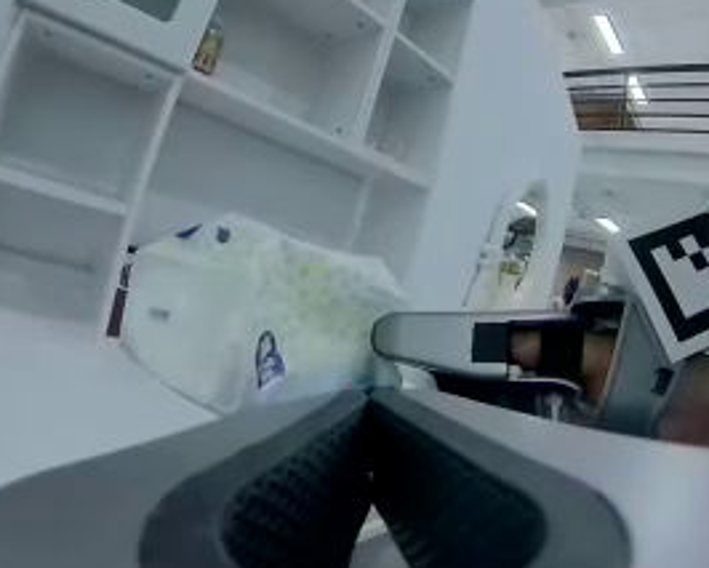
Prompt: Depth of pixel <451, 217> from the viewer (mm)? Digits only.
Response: 1492

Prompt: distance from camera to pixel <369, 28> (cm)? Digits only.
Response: 83.7

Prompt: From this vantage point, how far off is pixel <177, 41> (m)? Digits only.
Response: 0.547

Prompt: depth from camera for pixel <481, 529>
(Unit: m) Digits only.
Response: 0.077

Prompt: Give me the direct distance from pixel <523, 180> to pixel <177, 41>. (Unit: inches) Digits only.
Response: 67.4

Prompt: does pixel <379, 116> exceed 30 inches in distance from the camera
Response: Yes

